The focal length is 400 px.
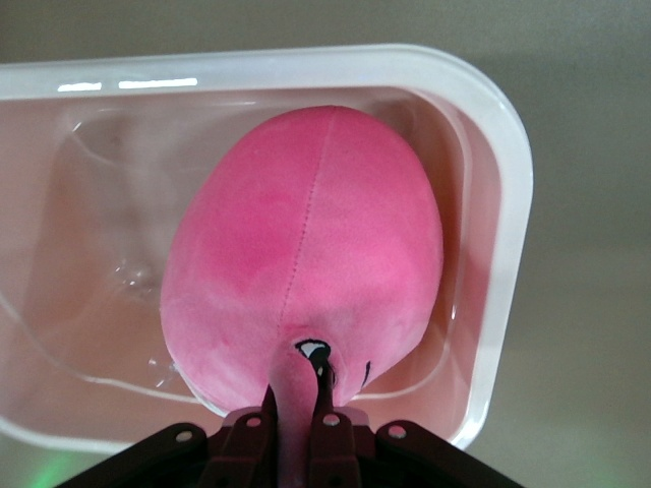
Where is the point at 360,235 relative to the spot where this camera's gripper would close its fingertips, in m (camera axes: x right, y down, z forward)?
(0.025, -0.064, 0.006)

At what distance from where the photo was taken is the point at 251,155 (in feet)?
0.61

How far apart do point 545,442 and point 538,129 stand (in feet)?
1.10

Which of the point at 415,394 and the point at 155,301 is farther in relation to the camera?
the point at 155,301

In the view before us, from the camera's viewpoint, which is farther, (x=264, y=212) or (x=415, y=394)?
(x=415, y=394)

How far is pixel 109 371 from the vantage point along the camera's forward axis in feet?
1.01

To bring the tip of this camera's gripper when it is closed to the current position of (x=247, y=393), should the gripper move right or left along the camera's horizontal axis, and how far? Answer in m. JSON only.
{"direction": "left", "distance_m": 0.020}

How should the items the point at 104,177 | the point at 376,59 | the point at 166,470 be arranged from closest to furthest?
the point at 166,470, the point at 376,59, the point at 104,177

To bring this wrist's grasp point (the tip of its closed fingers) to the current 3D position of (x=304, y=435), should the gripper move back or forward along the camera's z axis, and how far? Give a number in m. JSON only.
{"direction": "back", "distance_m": 0.047}

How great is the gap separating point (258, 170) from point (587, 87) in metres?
0.23

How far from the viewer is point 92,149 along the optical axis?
308 mm

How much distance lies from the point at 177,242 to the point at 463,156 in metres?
0.14

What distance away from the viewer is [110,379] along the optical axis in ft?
0.99

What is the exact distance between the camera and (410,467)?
0.328ft

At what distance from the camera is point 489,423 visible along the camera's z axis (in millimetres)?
411

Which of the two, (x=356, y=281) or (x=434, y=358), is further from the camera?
(x=434, y=358)

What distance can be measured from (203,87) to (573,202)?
0.28m

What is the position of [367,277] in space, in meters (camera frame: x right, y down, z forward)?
(0.017, 0.013, 0.168)

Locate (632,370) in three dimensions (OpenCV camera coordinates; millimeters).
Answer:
(282, 116, 361)

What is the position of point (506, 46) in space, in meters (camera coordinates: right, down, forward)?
(0.115, -0.129, 0.253)

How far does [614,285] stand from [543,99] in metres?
0.17

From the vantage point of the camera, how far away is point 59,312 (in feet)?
1.00

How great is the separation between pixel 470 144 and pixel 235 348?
0.13 metres

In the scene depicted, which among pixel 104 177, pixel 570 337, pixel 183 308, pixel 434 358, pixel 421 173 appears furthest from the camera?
pixel 570 337

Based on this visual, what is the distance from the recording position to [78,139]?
30.3 centimetres

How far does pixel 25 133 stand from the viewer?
0.27 meters

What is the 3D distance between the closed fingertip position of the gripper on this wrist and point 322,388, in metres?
0.03
